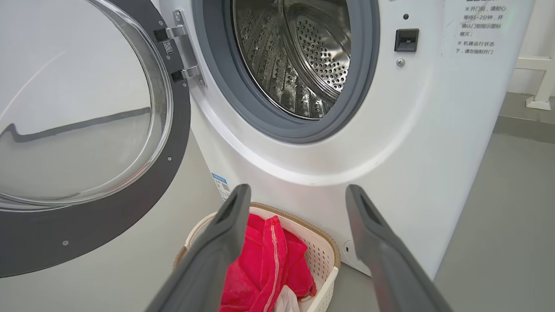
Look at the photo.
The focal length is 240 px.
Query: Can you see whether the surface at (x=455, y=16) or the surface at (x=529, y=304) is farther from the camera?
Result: The surface at (x=529, y=304).
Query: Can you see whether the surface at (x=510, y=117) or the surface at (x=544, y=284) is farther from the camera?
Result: The surface at (x=510, y=117).
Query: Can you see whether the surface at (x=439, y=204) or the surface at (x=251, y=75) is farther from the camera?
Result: The surface at (x=251, y=75).
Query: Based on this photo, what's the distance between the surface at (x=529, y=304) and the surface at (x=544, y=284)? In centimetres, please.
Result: 6 cm.
